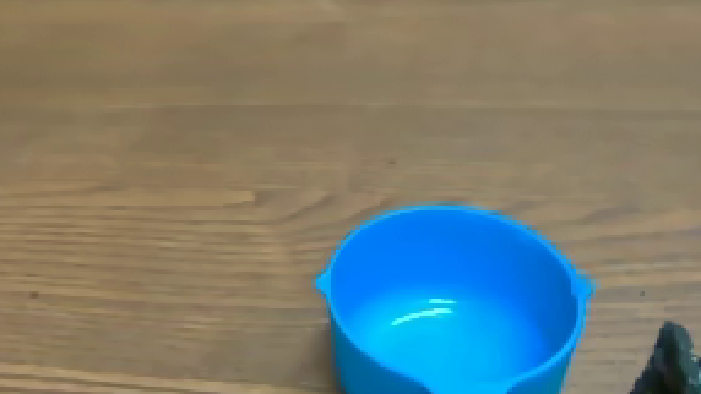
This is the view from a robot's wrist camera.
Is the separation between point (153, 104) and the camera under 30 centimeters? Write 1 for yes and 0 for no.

0

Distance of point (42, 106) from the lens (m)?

It's about 0.477 meters away.

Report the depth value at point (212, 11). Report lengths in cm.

Close to 58.5 centimeters.

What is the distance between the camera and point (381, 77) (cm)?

Around 50.1 centimeters.

